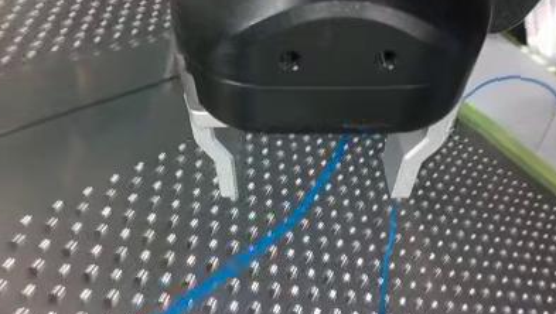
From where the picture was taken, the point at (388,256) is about 0.337 m away.
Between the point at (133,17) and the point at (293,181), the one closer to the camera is the point at (293,181).
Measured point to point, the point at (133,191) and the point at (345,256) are 0.161 m apart.
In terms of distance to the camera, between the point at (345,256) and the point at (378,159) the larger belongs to the point at (378,159).
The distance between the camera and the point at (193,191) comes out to 0.315 m.
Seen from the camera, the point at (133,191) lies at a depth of 0.298 m.
